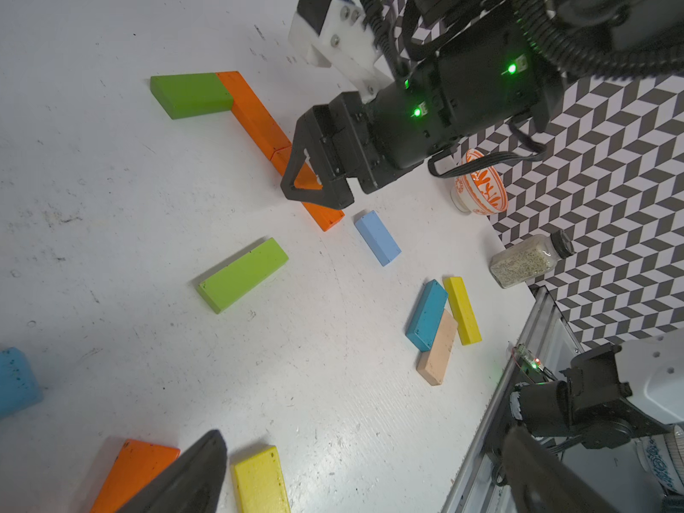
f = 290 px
Question: How big is the green block near (252, 268) along its longest side?
[A] 1.7 inches
[B] 3.0 inches
[C] 5.2 inches
[D] 9.2 inches
Answer: B

Question: If I'm looking through this camera, how far away is the pale blue block near (369, 225)?
[A] 13.5 inches
[B] 8.6 inches
Answer: A

Question: Compute the depth of the long blue block near (420, 334) in camera coordinates.
[A] 19.8 inches
[B] 46.7 inches
[C] 30.4 inches
[D] 12.9 inches
Answer: D

